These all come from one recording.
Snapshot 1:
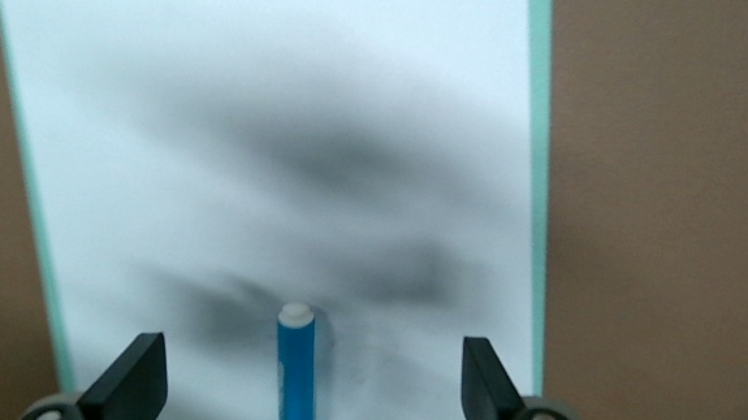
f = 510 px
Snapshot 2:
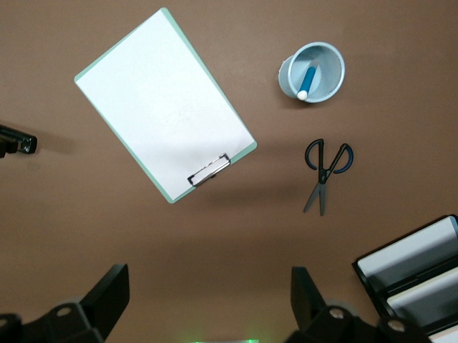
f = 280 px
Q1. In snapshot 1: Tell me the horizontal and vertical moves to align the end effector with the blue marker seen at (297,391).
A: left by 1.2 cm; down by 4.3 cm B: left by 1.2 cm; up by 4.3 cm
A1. A: left by 1.2 cm; down by 4.3 cm

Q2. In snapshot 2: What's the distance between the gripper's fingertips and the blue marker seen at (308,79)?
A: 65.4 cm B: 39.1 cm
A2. B: 39.1 cm

